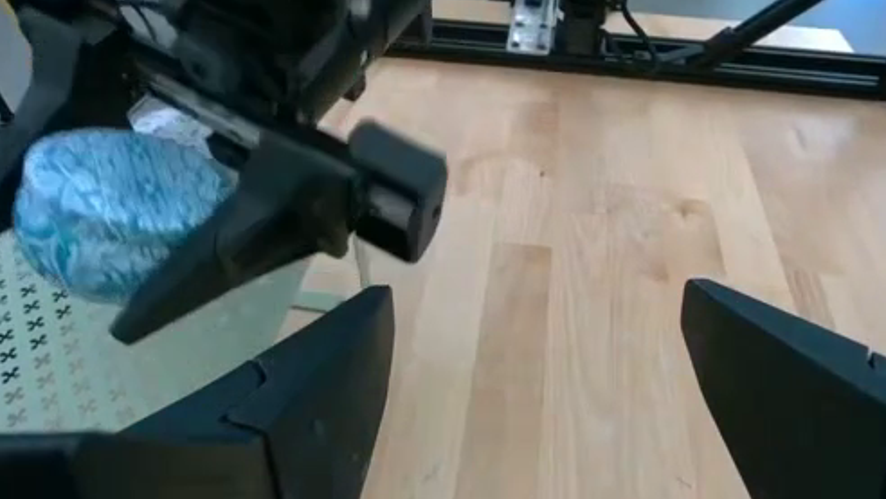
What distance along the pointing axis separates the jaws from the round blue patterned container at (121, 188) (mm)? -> 69mm
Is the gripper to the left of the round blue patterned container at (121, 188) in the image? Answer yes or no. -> No
